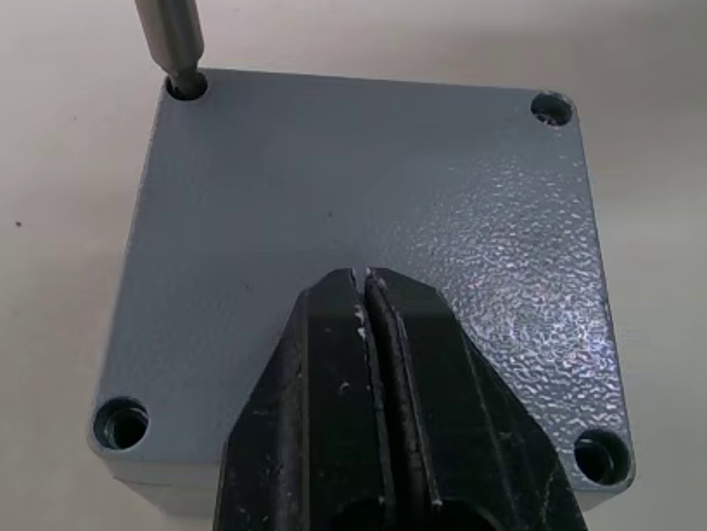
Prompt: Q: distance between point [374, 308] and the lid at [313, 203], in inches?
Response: 1.1 inches

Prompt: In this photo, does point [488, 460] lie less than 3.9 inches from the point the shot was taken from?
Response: Yes

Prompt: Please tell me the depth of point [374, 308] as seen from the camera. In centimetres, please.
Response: 9.0 centimetres

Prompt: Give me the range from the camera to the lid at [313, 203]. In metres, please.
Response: 0.109 metres

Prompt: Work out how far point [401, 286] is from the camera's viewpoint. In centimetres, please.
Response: 9.1 centimetres

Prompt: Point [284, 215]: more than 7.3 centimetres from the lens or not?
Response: Yes

